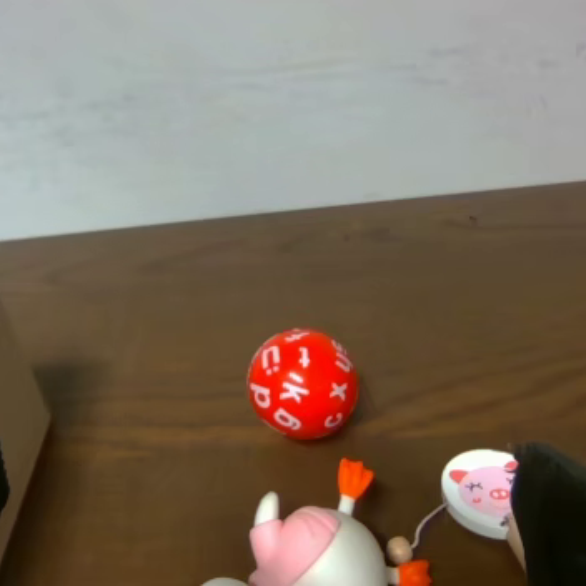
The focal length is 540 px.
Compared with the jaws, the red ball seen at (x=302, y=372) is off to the right.
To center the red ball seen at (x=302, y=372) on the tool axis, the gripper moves 2.6 cm to the right and 8.9 cm down.
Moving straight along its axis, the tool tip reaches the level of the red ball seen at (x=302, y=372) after 16.8 cm.
